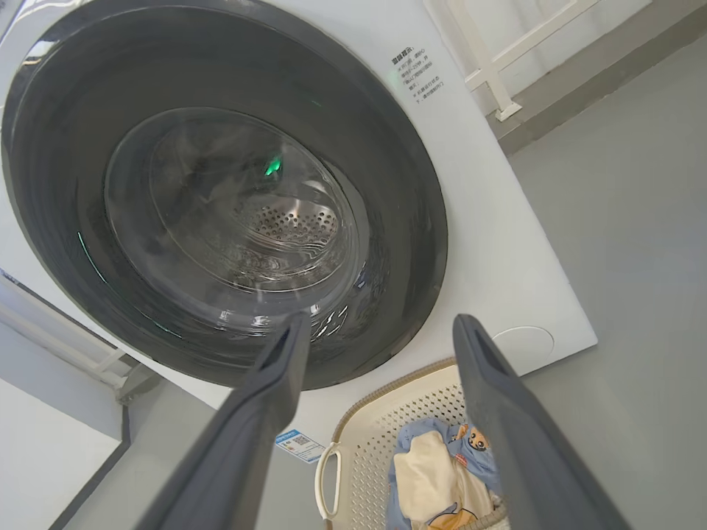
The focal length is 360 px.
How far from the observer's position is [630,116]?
839 mm

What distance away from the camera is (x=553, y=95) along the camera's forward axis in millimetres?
1011

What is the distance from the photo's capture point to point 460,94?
0.33m

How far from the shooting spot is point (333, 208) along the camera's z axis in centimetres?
44.2

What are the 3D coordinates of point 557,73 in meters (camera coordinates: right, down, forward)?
(0.638, -0.599, 1.087)

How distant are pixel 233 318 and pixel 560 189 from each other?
75.9 centimetres

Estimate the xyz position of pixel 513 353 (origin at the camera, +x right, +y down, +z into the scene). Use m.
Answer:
(0.235, 0.130, 0.517)

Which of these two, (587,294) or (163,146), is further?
(587,294)

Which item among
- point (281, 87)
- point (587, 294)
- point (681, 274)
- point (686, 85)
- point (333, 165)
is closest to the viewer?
point (281, 87)

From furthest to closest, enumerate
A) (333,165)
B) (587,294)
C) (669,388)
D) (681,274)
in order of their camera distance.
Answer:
(587,294) > (681,274) > (669,388) > (333,165)

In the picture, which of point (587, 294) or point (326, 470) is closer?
point (326, 470)

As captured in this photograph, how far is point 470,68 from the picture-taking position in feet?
3.43

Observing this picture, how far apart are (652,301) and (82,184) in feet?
2.47

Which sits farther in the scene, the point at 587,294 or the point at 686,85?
the point at 686,85

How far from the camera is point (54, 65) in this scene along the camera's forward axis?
295 millimetres

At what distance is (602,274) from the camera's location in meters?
0.60

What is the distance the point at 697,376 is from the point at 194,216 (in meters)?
0.65

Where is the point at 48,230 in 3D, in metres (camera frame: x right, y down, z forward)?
(-0.339, -0.039, 0.408)

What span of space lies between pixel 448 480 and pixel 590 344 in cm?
28.0

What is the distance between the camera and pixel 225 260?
1.643 ft

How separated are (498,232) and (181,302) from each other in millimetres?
414

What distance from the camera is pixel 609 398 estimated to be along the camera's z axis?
461 millimetres

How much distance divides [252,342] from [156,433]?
1051 mm
